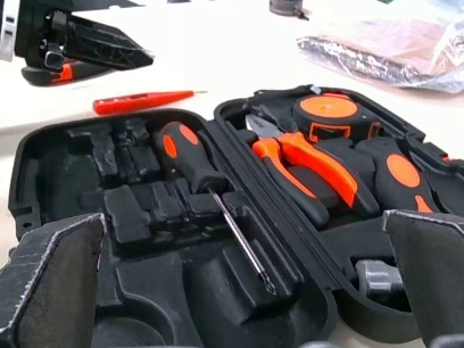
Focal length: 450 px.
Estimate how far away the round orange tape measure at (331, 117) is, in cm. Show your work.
Real size: about 6.5 cm
Edges: (295, 118), (374, 116)
Apparent size = sqrt((374 - 295)^2 + (118 - 116)^2) = 79 px
Depth = focal length * real size / apparent size = 450 * 6.5 / 79 = 37.0 cm
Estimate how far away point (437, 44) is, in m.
0.485
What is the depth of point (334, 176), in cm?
30.1
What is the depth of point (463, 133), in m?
0.435
